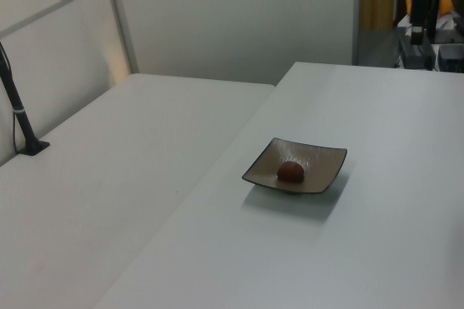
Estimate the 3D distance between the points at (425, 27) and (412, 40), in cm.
10.1
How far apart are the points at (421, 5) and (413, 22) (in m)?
0.030
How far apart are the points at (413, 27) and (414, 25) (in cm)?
0.6
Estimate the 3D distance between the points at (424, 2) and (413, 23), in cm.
3.9
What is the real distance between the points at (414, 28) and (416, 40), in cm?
2.2
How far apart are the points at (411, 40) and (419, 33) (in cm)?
2.2
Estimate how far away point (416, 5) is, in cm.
88.2
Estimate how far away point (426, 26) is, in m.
1.006
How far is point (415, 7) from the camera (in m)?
0.884
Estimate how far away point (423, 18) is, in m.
0.888
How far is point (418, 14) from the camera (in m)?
0.998
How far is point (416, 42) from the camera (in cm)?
93.5
